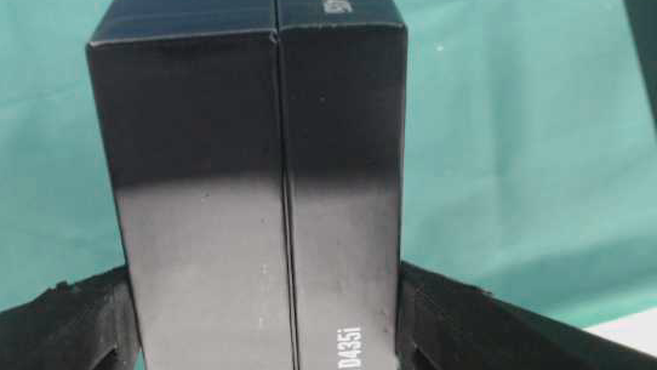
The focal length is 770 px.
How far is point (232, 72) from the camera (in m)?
0.123
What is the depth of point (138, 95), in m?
0.125
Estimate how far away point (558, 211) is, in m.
0.497
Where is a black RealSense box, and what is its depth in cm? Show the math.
Pixel: (258, 268)
Opposite edges: (121, 238), (399, 238)
Span in the image = 399 - 121 = 278 px
Actual span ≈ 5.1 cm
Distance = focal length · actual span / span in the image = 770 · 5.1 / 278 = 14.1 cm
